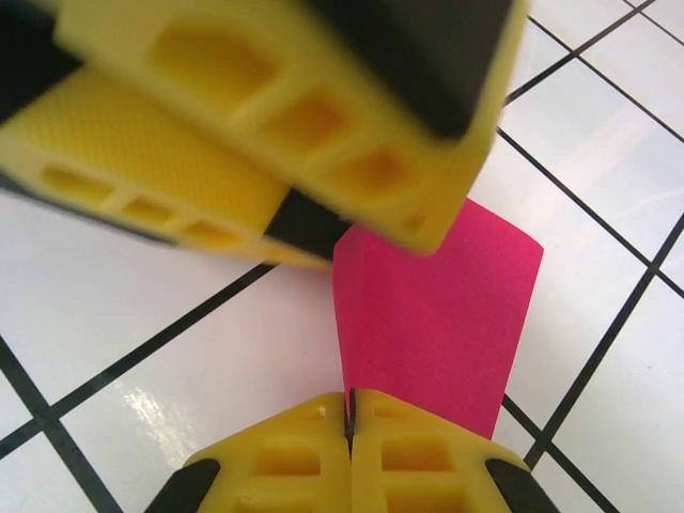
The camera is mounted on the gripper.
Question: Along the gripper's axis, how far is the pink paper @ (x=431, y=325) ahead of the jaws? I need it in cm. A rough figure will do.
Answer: 5

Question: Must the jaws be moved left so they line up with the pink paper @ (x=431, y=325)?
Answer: no

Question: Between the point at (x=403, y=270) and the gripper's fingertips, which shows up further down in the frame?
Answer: the gripper's fingertips

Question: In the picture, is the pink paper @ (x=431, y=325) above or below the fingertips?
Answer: above

